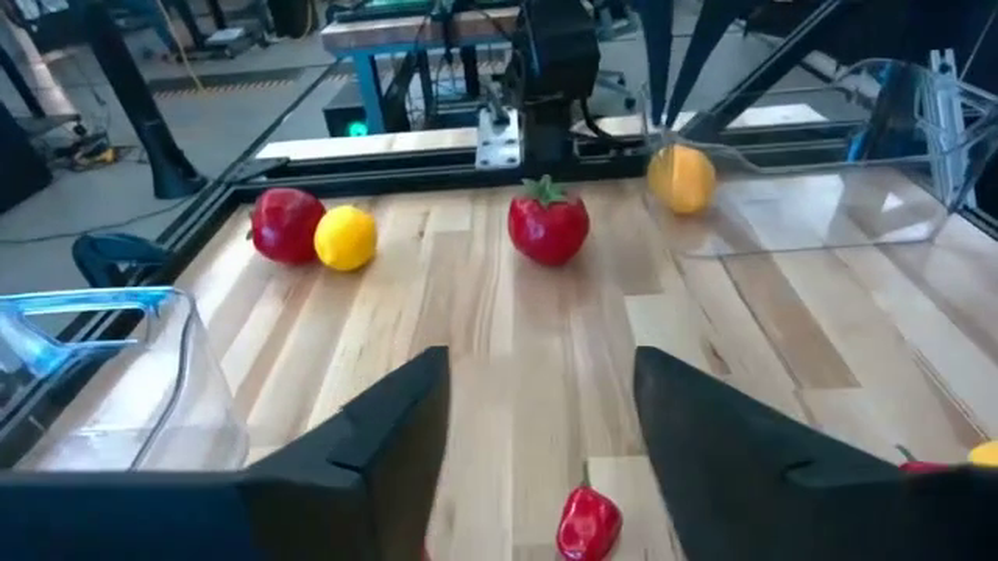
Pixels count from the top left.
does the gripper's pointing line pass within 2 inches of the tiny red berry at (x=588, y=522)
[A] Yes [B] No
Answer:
[B]
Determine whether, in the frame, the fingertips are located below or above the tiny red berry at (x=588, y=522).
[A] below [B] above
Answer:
[B]
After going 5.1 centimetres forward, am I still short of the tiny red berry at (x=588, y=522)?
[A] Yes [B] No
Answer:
[A]
